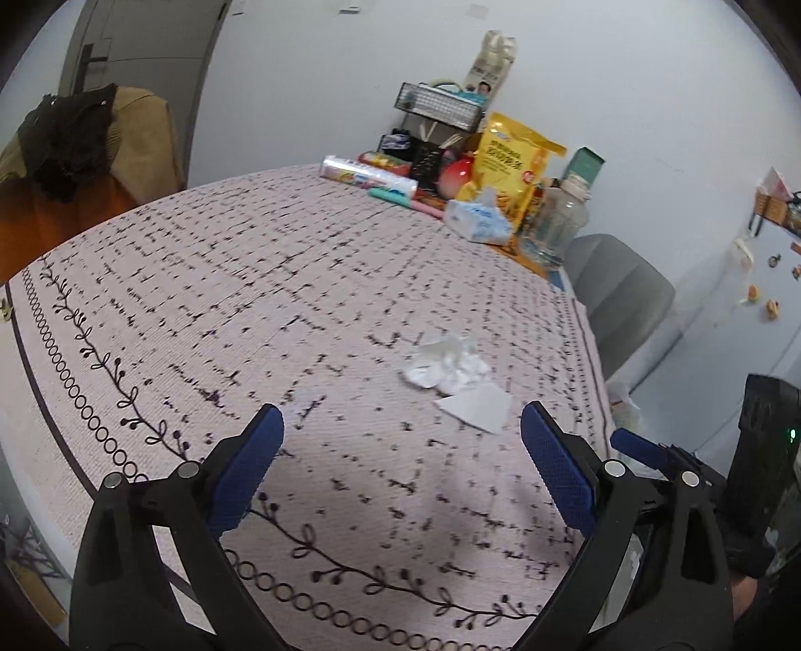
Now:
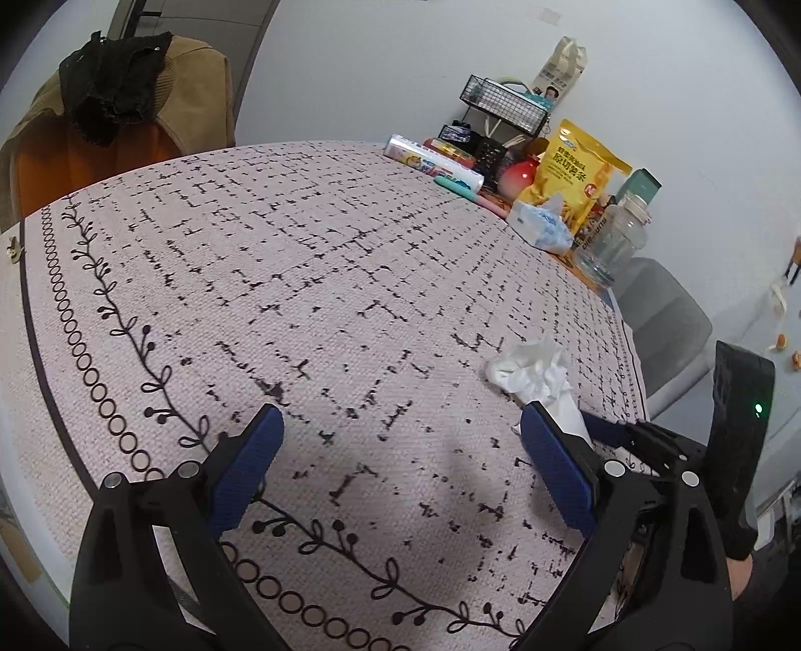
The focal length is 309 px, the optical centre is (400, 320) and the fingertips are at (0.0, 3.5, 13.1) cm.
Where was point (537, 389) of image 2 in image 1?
[453, 378]
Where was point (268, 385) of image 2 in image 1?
[208, 393]
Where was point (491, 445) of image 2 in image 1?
[402, 428]
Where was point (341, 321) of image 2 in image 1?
[266, 336]
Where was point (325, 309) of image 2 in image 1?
[253, 329]
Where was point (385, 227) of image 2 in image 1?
[311, 248]
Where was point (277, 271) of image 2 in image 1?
[214, 302]
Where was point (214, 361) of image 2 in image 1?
[168, 379]
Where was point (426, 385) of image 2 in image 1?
[339, 381]
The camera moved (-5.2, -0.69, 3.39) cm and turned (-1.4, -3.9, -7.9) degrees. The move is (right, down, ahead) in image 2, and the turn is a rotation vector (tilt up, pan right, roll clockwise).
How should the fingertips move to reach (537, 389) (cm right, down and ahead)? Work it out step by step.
In image 1: (453, 378)
Lens distortion: too large to triangulate
Depth by eye: about 20.4 cm
Right of the camera: about 9.9 cm
Down from the camera: about 5.0 cm
Offset = (right, down, depth) - fingertips = (9.9, 5.0, 20.4) - (0.0, 3.5, 13.1) = (9.9, 1.5, 7.3) cm
Between the fingers? no
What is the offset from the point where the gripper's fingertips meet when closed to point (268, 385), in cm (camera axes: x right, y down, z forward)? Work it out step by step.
In image 1: (208, 393)
Lens distortion: too large to triangulate
Depth by eye: about 14.6 cm
Right of the camera: about -6.8 cm
Down from the camera: about 3.3 cm
Offset = (right, down, depth) - fingertips = (-6.8, 3.3, 14.6) - (0.0, 3.5, 13.1) = (-6.8, -0.2, 1.5) cm
Between the fingers? no
